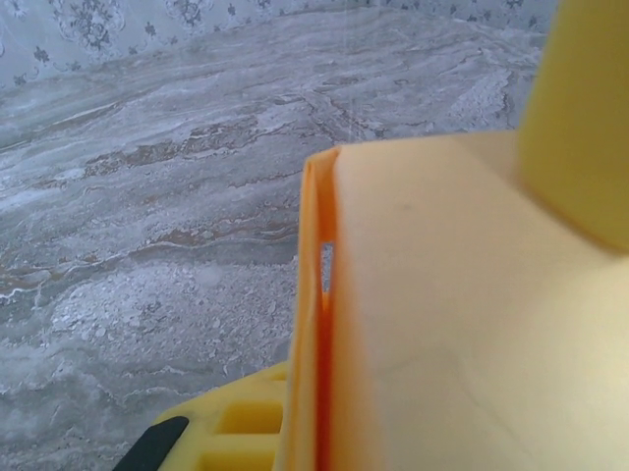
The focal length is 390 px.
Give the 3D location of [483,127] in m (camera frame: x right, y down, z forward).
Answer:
(0.118, -0.078, 0.276)

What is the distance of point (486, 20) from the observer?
1.785 feet

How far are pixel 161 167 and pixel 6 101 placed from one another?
199mm

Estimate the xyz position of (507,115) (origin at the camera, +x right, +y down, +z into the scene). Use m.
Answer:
(0.142, -0.091, 0.288)

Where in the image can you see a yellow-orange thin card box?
(442, 324)

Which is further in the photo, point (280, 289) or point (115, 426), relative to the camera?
point (280, 289)

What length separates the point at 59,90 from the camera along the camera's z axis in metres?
0.34

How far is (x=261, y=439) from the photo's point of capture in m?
0.06

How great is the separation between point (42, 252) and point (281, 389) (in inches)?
6.77

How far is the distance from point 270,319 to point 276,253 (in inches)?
1.48

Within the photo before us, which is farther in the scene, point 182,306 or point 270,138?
point 270,138

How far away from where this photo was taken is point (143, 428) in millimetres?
124

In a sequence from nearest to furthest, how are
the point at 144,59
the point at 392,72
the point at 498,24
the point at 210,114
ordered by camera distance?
the point at 210,114 → the point at 392,72 → the point at 144,59 → the point at 498,24

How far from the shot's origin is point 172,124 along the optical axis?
28.6 cm

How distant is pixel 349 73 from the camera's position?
0.36m

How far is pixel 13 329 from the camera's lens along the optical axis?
15.4cm

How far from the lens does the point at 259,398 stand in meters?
0.07

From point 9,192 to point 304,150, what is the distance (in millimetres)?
178
